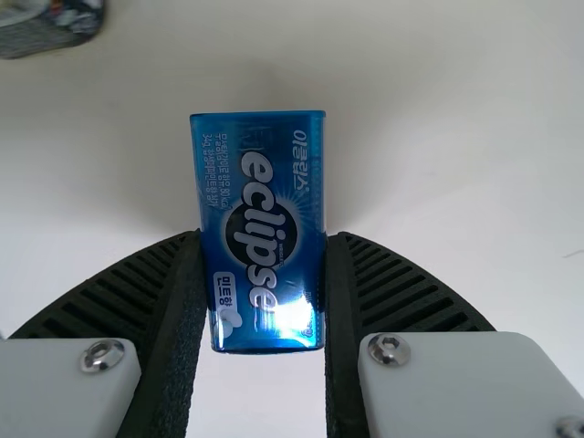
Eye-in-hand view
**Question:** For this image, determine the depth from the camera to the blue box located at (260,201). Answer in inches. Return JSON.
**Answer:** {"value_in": 4.0}

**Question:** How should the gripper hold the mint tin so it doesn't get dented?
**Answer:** Gently, by its sides

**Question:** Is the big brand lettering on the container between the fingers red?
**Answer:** White

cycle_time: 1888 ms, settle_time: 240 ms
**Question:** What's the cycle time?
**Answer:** 1888 ms

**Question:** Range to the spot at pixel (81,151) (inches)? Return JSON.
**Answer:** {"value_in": 5.3}

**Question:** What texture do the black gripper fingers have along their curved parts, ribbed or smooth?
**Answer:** Ribbed

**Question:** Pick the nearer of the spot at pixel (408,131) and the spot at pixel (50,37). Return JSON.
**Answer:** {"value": "spot at pixel (50,37)"}

